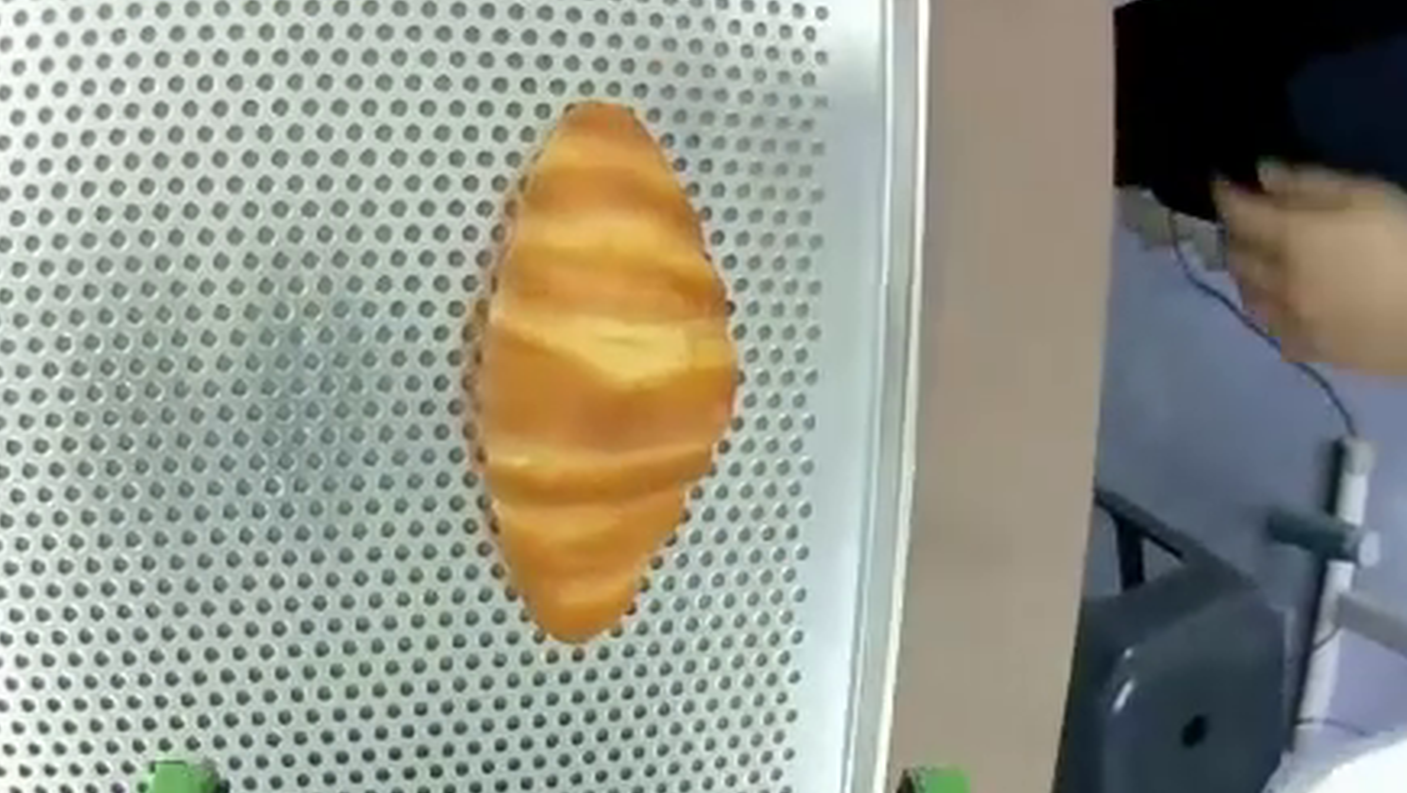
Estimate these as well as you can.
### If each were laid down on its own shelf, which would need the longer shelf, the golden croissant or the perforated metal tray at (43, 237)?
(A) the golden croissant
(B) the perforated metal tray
B

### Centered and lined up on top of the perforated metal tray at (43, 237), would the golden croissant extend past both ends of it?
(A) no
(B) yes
A

